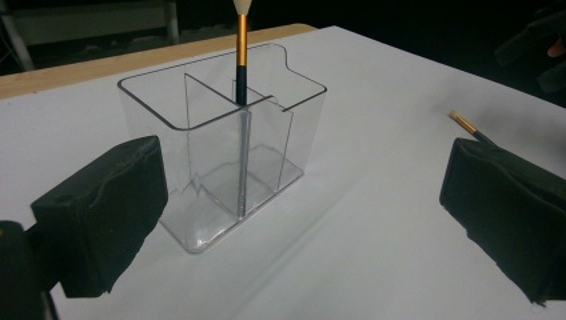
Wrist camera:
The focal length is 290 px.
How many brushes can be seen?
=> Two brushes can be seen.
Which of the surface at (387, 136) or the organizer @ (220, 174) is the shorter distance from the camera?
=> The organizer @ (220, 174)
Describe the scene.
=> A see-through organizer with compartments stands on a white surface with a brush upright inside it, and another brush lies off to the right. Dark gripper fingers reach in from both sides, and the background is mostly dark.
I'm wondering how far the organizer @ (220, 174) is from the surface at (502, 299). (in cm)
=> 21.4 cm
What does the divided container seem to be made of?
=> Clear plastic
